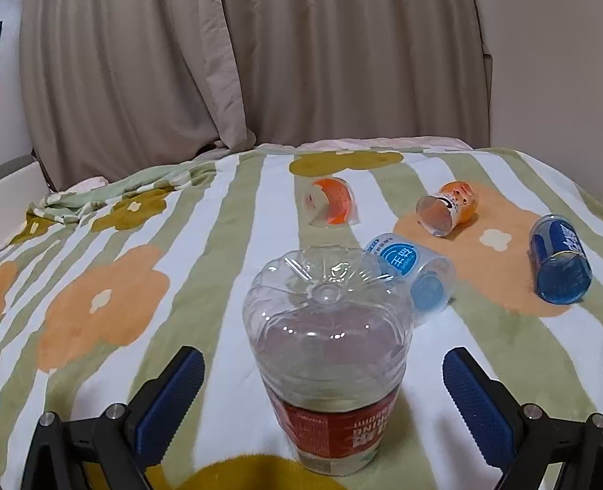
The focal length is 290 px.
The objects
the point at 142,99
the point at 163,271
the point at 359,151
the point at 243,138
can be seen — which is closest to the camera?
the point at 163,271

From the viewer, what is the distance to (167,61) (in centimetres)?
77.8

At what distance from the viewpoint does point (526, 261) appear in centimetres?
24.4

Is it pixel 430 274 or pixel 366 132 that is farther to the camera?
pixel 366 132

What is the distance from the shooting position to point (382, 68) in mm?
869

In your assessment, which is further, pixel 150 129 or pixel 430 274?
pixel 150 129

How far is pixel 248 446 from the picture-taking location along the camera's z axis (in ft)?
0.464

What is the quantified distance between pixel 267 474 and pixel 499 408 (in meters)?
0.133

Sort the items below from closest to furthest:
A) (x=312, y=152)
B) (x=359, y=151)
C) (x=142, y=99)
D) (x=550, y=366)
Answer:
(x=550, y=366) < (x=359, y=151) < (x=312, y=152) < (x=142, y=99)

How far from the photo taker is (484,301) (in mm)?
213

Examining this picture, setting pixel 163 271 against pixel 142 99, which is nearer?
pixel 163 271

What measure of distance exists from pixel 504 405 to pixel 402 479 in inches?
3.70

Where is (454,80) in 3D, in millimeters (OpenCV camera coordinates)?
(562, -645, 842)

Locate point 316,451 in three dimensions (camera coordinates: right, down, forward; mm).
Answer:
(5, 93, 105)

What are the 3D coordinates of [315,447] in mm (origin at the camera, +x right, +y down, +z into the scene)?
(5, 90, 104)

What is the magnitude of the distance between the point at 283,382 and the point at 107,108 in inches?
51.78

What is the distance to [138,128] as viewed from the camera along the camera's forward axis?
0.921 meters

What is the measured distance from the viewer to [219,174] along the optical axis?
0.674m

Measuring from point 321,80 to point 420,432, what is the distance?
41.64 inches

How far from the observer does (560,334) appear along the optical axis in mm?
153

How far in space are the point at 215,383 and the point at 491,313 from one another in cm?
23.1

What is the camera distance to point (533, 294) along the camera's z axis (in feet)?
0.661

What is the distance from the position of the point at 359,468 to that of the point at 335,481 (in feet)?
0.051
